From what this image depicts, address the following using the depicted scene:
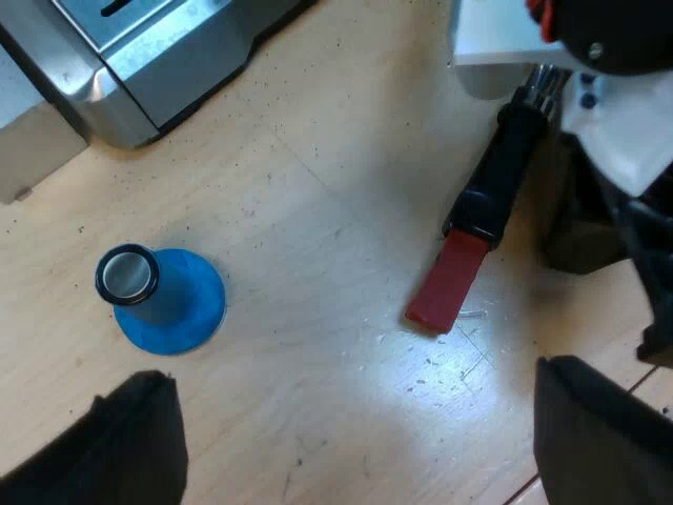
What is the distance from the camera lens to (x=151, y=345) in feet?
0.964

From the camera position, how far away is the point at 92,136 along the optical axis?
0.327 meters

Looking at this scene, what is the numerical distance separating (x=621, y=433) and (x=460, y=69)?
276 mm

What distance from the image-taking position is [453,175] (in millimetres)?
321

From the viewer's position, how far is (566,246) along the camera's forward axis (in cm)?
27.9

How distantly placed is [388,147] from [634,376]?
0.527 feet

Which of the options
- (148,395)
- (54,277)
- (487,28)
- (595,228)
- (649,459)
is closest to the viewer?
(649,459)

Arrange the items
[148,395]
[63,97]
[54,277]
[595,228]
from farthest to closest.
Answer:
1. [54,277]
2. [63,97]
3. [595,228]
4. [148,395]

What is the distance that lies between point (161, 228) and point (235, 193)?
0.132ft

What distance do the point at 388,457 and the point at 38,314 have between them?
17.9cm

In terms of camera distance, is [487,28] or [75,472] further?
[487,28]

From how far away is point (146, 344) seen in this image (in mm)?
294

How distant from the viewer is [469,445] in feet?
0.966

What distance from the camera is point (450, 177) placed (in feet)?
1.051

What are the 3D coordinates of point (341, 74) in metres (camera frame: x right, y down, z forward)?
(-0.002, -0.101, 0.333)

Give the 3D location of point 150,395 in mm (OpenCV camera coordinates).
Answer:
(-31, 20, 103)

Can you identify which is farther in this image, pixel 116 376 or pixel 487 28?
pixel 116 376

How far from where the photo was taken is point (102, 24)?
0.278 meters

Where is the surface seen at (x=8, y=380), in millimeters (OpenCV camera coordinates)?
(-157, 53, 301)

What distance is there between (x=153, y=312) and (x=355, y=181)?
0.395 feet

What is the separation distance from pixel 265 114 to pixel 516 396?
18.7 cm

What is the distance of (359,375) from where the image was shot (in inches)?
11.85

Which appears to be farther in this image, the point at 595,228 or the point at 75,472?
the point at 595,228
